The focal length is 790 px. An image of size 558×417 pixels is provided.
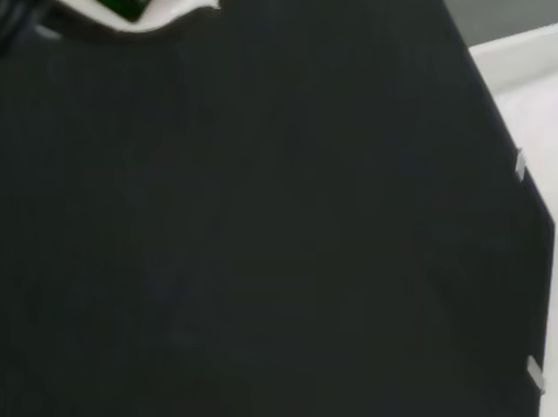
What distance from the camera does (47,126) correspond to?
39.0cm

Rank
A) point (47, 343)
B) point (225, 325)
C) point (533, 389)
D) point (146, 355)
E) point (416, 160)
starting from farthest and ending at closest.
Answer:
point (533, 389) → point (416, 160) → point (225, 325) → point (146, 355) → point (47, 343)

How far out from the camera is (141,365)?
40.5 centimetres

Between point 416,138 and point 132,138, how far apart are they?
39.7 cm

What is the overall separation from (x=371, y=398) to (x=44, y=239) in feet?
1.015

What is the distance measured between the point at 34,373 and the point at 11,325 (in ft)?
0.080

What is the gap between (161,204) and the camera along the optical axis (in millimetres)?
448

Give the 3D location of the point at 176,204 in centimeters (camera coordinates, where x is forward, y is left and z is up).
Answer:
(45.8, 6.0, 0.2)

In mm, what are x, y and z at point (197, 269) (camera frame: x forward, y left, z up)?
(460, 48, -36)

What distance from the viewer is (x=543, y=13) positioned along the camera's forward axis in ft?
5.820

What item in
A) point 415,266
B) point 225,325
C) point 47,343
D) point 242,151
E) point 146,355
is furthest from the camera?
point 415,266

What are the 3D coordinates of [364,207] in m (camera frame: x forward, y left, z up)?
(0.653, -0.070, 0.001)

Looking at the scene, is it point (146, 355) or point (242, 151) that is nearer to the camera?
point (146, 355)

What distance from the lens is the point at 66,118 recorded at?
402 mm

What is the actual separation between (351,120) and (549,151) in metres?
0.579

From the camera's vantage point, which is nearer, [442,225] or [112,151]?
[112,151]

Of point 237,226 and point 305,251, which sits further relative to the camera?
point 305,251

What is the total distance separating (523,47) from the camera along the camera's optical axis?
1.352 metres

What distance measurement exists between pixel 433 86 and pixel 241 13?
1.091 ft

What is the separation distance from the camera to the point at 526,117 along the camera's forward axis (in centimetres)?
122.5

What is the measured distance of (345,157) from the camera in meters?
0.644

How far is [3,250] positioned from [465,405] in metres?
0.499

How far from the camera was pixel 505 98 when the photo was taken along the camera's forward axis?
1.282 metres
